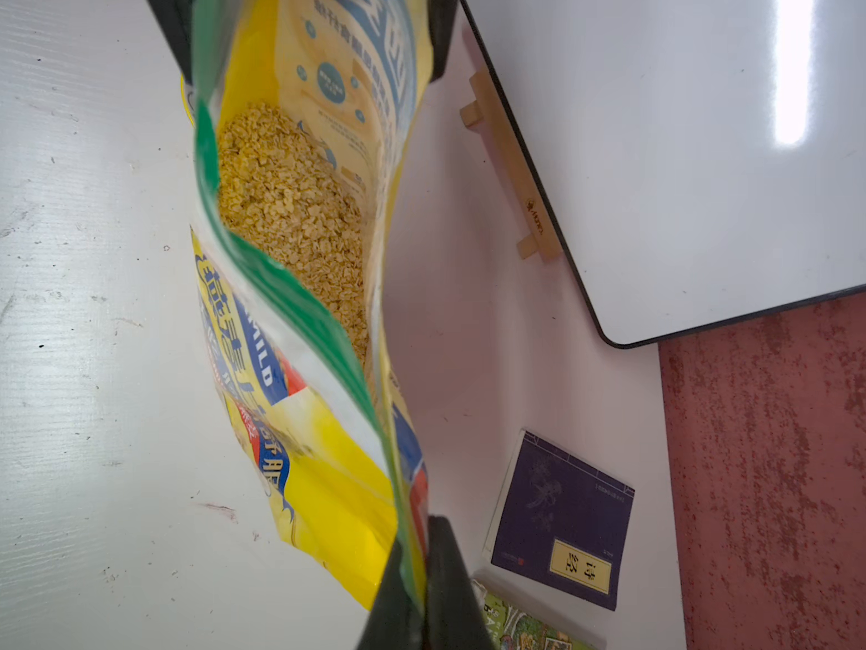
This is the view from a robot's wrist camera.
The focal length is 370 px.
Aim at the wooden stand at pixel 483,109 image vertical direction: up
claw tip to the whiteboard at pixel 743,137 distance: 38.3 centimeters
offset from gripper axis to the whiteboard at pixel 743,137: right 25.7 centimeters and up 8.0 centimeters
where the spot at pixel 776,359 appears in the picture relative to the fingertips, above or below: above
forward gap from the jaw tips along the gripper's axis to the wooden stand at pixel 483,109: 37.5 centimeters
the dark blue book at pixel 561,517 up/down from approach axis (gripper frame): down 27.9 centimeters
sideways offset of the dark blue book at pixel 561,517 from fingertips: right 15.6 centimeters
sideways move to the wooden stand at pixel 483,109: right 6.2 centimeters
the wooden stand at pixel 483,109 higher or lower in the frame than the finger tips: higher
